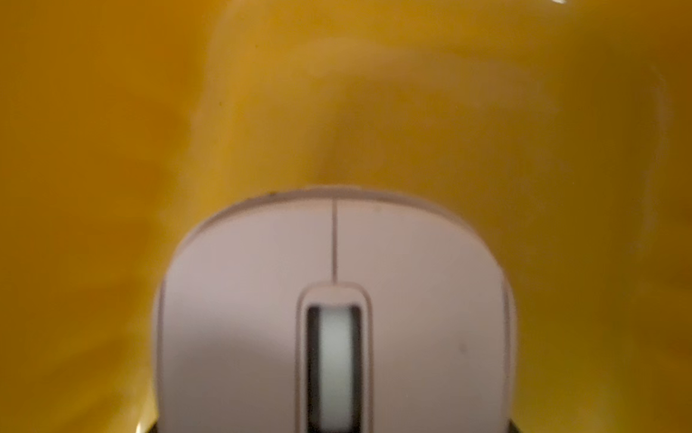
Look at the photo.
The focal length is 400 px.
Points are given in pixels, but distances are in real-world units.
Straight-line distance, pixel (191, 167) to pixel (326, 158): 43 millimetres.
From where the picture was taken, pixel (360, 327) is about 64 millimetres away.
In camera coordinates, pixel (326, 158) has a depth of 122 millimetres.
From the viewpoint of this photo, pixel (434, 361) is 64 millimetres away.
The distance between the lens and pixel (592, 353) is 121 millimetres.
